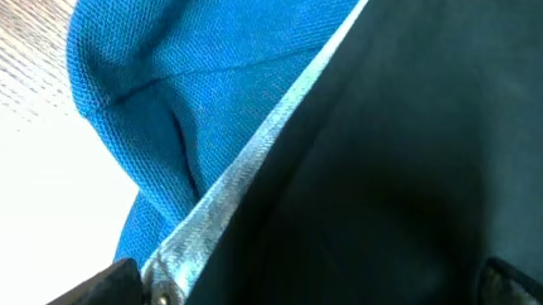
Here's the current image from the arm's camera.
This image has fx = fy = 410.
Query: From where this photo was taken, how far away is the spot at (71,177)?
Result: about 14.5 cm
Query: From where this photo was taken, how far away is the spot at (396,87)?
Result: about 11.4 cm
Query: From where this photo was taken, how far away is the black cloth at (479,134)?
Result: about 11.4 cm
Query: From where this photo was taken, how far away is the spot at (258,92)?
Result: about 13.0 cm
